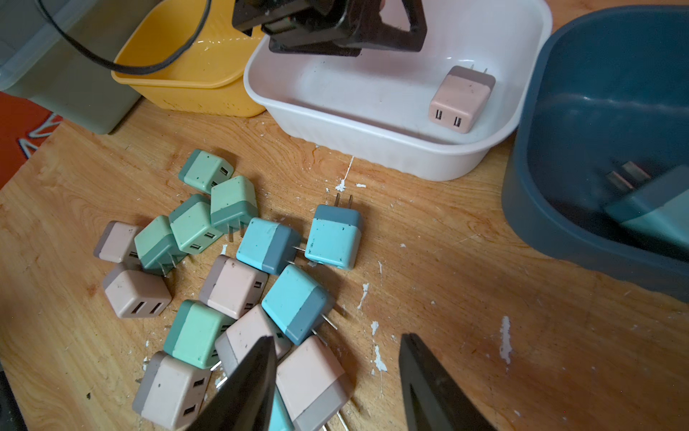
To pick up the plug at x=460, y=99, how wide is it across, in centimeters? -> Around 4.2 cm, I'd say.
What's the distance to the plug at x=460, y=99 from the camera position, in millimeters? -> 214 mm from the camera.
